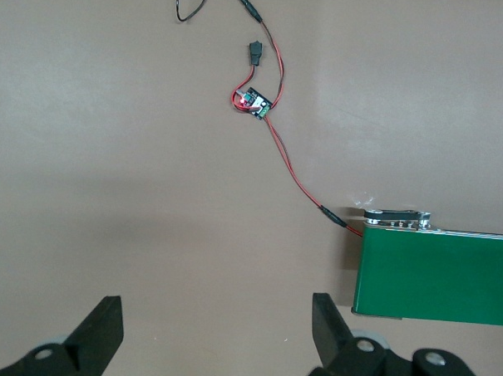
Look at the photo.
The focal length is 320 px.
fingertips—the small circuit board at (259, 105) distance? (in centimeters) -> 43.5
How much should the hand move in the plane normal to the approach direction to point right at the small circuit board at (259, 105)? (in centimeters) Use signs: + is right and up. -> (4.4, 15.6)
